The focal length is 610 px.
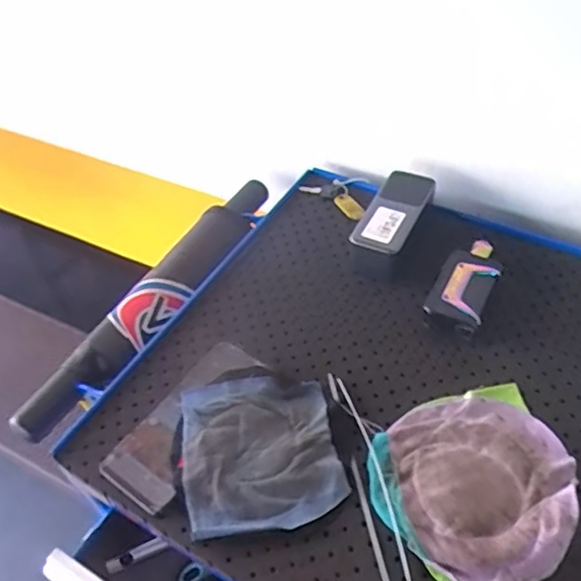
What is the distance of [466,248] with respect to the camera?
0.632 m

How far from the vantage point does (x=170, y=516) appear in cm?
49.6

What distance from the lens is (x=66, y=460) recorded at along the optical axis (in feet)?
1.777

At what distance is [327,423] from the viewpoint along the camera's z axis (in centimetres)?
53.4

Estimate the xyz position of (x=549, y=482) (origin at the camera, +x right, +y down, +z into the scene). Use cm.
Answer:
(20.4, 15.0, 47.5)

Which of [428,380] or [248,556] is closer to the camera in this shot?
[248,556]

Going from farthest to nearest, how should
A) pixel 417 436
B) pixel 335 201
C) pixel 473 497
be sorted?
pixel 335 201 → pixel 417 436 → pixel 473 497

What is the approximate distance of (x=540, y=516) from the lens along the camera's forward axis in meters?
0.448

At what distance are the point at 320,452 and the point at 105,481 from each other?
0.189 metres

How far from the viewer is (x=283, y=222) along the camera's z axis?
2.385 ft

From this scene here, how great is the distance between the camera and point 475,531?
0.450 meters

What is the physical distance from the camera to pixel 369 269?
0.652 meters

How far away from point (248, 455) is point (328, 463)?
6.9cm

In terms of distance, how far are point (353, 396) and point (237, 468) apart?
12.5 centimetres

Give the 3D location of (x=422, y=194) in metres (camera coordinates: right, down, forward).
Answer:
(0.145, -0.106, 0.666)

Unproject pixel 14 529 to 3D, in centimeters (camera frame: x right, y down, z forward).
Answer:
(-78.7, 68.0, 172.5)

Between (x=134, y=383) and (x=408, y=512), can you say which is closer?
(x=408, y=512)

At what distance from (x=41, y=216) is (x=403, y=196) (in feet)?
4.551

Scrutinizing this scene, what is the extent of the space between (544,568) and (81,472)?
0.387 meters

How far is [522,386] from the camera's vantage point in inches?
21.60

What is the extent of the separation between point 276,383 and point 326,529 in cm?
13.9

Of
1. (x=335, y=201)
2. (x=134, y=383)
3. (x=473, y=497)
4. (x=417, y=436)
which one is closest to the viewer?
(x=473, y=497)

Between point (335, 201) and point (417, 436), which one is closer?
point (417, 436)
